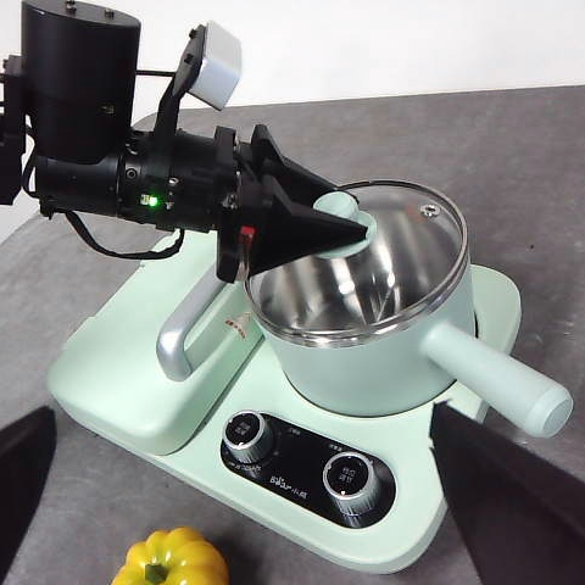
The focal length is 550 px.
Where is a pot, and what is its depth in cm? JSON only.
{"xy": [374, 340], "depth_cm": 33.4}
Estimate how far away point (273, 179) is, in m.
0.342
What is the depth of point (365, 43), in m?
0.783
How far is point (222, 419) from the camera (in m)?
0.434
